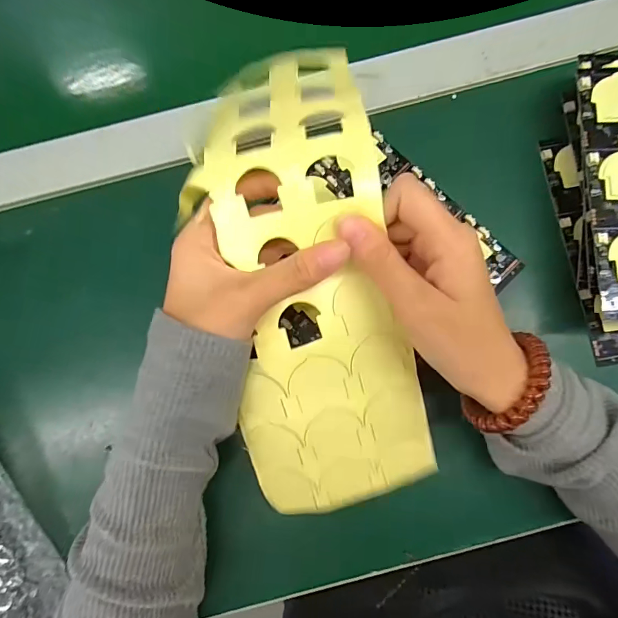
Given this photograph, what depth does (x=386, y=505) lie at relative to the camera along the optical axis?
0.334 meters

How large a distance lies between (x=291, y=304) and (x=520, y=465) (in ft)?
0.508

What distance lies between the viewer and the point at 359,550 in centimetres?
32.2

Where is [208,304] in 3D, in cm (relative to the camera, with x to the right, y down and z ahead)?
(-4.6, -0.2, 18.6)

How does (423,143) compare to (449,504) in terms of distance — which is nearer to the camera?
(449,504)

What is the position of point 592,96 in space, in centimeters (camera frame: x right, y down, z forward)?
(17.7, -13.2, 25.2)

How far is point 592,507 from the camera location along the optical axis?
8.65 inches

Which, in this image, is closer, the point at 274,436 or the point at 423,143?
the point at 274,436

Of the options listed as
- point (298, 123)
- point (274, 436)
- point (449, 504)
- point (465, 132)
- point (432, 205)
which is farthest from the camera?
point (465, 132)

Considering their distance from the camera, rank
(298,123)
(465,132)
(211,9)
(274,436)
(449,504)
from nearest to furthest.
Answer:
(298,123), (274,436), (449,504), (465,132), (211,9)

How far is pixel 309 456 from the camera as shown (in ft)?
0.764

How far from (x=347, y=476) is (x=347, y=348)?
8.4 centimetres

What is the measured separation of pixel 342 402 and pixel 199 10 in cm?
101.7

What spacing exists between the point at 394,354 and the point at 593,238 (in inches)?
5.56

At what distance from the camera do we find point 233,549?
302mm

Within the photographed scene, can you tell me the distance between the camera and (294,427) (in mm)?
225

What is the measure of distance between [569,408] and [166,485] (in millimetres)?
200

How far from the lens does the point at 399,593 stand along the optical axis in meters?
0.294

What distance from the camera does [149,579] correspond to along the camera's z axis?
202 mm

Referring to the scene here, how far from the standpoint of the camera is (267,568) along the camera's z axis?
1.006 ft

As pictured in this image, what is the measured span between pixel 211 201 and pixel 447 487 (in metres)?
0.281

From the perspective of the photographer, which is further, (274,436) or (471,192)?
(471,192)

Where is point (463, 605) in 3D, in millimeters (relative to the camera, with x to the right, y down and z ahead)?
(106, 203, 277)
